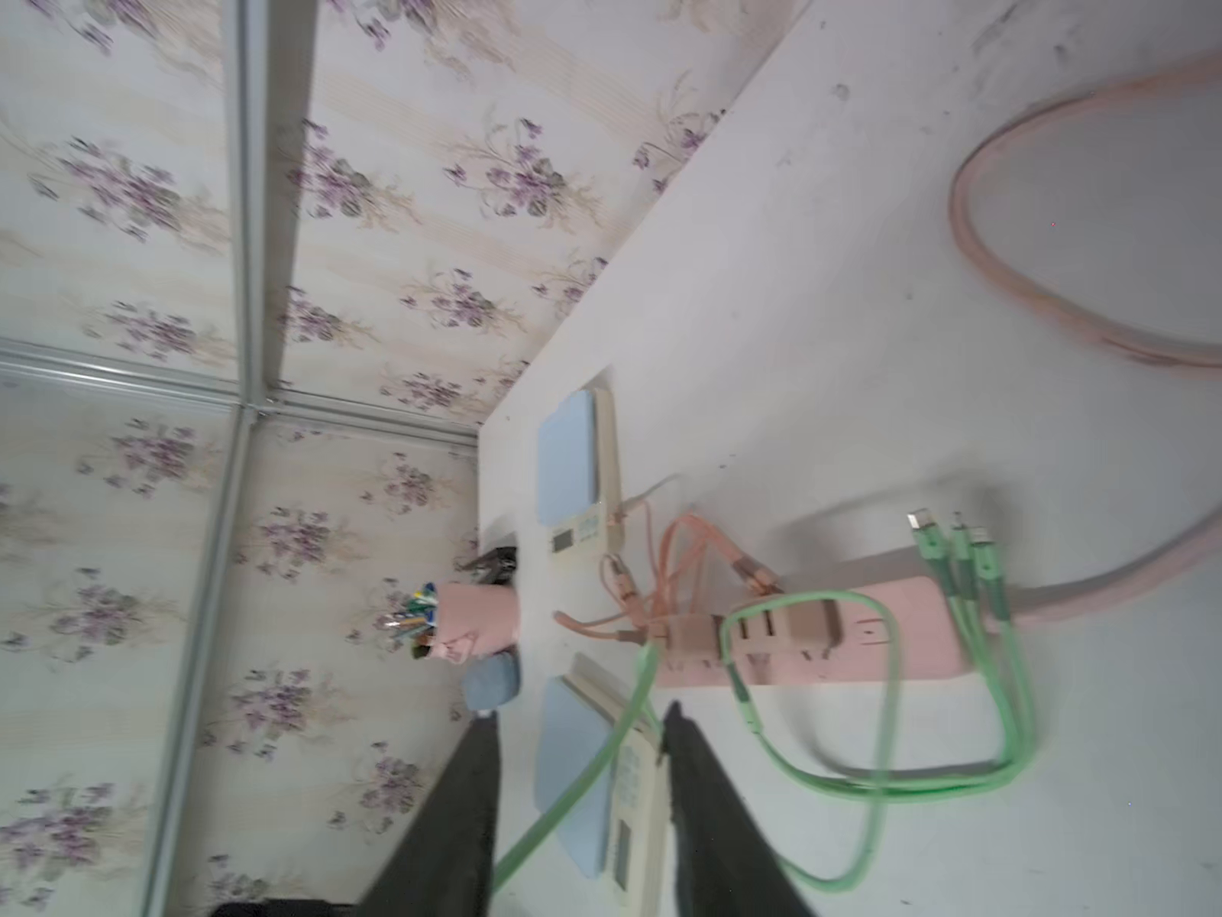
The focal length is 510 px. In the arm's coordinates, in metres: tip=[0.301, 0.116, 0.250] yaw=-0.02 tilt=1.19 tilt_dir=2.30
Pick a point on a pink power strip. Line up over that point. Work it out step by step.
Pink power strip: pixel (781, 651)
Where the gripper would land: (1089, 679)
Error right in the image ≈ -0.129 m
Error up in the image ≈ 0.003 m
Image right, in the arm's axes = (cos(yaw), sin(yaw)) = (cos(-0.02), sin(-0.02)) = (1.000, -0.020)
Image up, in the arm's axes = (-sin(yaw), cos(yaw)) = (0.020, 1.000)
Move = error right × image right + error up × image up = -0.129 × (1.000, -0.020) + 0.003 × (0.020, 1.000) = (-0.129, 0.006) m
New position = tip + move = (0.301, 0.116) + (-0.129, 0.006) = (0.172, 0.122) m
Length of the move = √((-0.129)² + 0.006²) = 0.129 m
Lined up already (within 0.02 m)? 0.129 ≥ 0.02, so no
